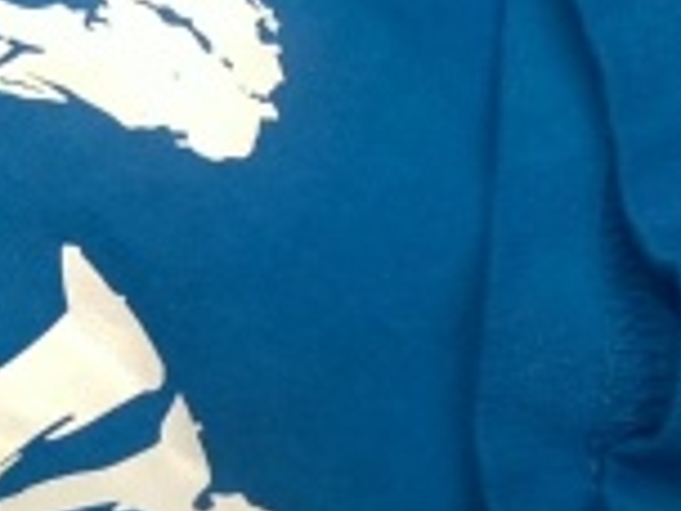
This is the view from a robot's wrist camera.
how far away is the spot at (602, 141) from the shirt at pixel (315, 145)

3.0 centimeters.

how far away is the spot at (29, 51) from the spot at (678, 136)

6.9 centimeters.

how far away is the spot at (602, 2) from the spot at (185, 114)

5.1 centimeters.

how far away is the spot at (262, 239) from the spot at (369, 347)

1.5 centimeters.

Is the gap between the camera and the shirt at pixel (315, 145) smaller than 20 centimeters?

Yes.

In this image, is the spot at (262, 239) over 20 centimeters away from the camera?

No.

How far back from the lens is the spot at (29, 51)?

10.5 centimeters.

